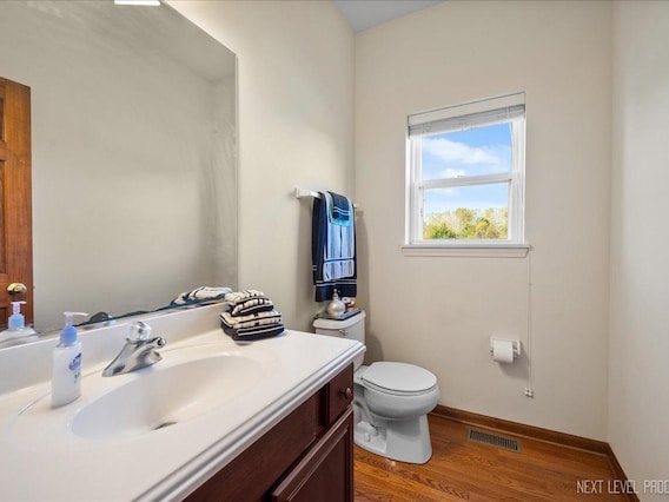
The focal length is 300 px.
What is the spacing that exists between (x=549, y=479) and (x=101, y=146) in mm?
2225

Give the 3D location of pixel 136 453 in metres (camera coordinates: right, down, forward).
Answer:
(-0.29, 0.29, 0.44)

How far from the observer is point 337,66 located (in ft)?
6.56

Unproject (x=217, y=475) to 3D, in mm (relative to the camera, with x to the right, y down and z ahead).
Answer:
(-185, 354, 477)

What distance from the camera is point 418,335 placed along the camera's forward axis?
6.62 feet

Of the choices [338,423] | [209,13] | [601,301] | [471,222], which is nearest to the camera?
[338,423]

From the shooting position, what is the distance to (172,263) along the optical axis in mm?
1044

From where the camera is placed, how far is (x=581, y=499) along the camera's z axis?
130 centimetres

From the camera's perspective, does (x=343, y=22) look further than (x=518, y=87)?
Yes

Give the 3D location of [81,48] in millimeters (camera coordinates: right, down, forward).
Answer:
(-672, -537, 806)

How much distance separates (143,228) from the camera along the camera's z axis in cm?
95

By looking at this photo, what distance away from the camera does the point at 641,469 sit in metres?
1.21

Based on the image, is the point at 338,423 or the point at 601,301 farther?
the point at 601,301

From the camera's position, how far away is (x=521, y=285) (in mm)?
1735

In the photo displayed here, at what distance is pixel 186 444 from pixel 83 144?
0.80 metres

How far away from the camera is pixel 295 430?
0.67m

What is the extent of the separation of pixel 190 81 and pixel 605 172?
79.0 inches

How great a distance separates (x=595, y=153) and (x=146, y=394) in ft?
7.20

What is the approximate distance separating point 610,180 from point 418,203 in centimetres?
101

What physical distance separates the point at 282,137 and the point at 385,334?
1.46m

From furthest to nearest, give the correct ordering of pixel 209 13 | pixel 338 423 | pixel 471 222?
1. pixel 471 222
2. pixel 209 13
3. pixel 338 423

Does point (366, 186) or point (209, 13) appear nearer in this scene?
point (209, 13)

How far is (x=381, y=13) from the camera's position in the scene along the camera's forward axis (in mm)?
2035
